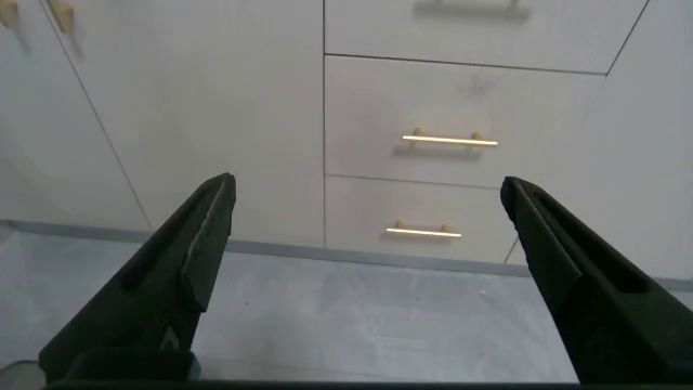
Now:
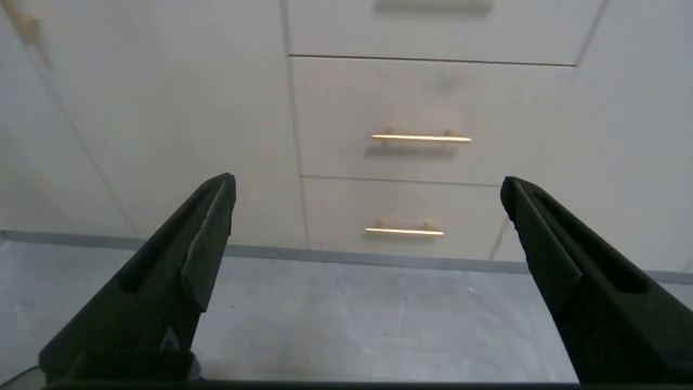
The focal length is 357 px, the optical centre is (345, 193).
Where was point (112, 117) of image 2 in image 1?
[136, 108]
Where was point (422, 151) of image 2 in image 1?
[448, 153]
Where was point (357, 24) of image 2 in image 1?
[398, 25]
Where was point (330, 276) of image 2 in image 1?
[344, 275]
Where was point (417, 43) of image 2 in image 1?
[455, 47]
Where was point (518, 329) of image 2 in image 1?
[530, 333]
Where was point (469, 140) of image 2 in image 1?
[496, 144]
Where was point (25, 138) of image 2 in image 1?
[43, 125]
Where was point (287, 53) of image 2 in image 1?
[324, 52]
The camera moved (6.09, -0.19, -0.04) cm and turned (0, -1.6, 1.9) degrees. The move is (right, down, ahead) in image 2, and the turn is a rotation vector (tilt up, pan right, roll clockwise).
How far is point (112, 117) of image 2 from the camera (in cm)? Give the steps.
Match in image 1: (136, 108)
Lens distortion: small
Corrected for the turn = (136, 108) rotated by (0, 1.6, -1.9) degrees = (147, 116)
Disparity in x = 147 - 112 = 35 px
Pixels from centre = 147 - 345 = -198 px
Depth = (focal length * move right - pixels from centre * move ahead) / disparity = (357 * 6.09 - (-198) * (-0.04)) / 35 = (2174.13 - 7.92) / 35 = 2166.21 / 35 = 61.9 cm
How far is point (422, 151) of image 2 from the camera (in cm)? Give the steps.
Match in image 1: (448, 153)
Lens distortion: small
Corrected for the turn = (448, 153) rotated by (0, 1.6, -1.9) degrees = (457, 149)
Disparity in x = 457 - 422 = 35 px
Pixels from centre = 457 - 345 = 112 px
Depth = (focal length * move right - pixels from centre * move ahead) / disparity = (357 * 6.09 - 112 * (-0.04)) / 35 = (2174.13 - (-4.48)) / 35 = 2178.61 / 35 = 62.2 cm
